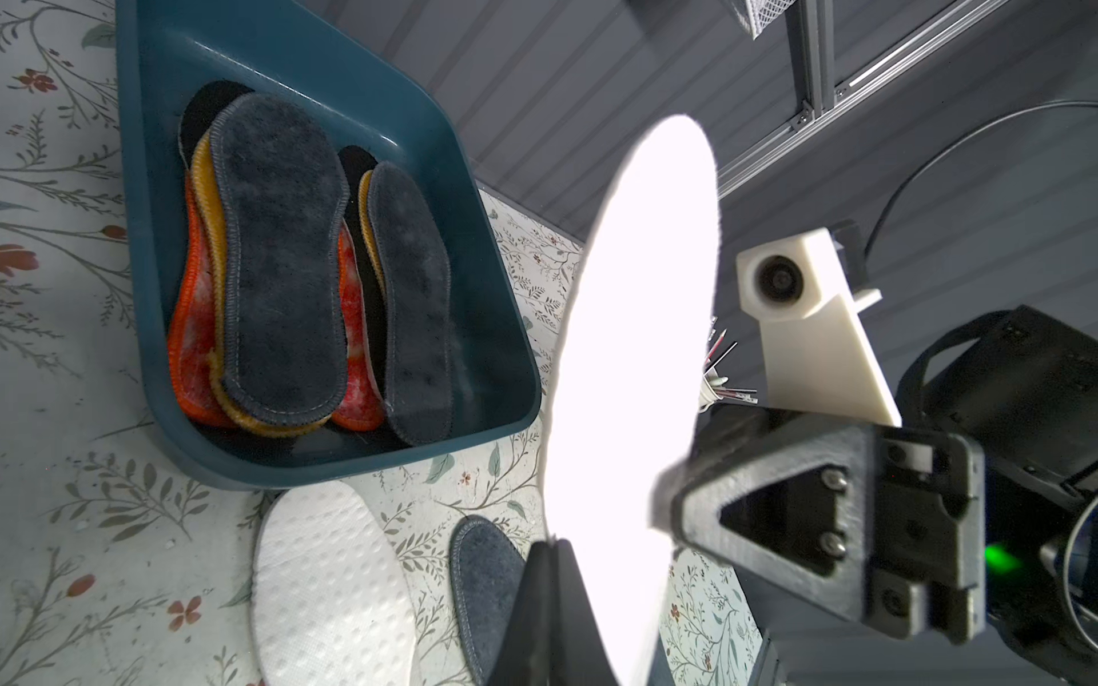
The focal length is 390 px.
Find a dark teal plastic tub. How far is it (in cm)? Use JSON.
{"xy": [261, 44], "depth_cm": 31.1}
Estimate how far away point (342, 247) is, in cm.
28.1
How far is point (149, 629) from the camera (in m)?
0.165
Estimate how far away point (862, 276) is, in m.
0.155
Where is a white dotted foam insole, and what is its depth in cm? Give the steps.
Pixel: (333, 618)
Edges: (253, 583), (405, 583)
Size in the image = 405 - 253 = 152 px
Real size ≈ 8.2 cm
Depth = focal length × real size / size in the image = 390 × 8.2 / 152 = 21.0 cm
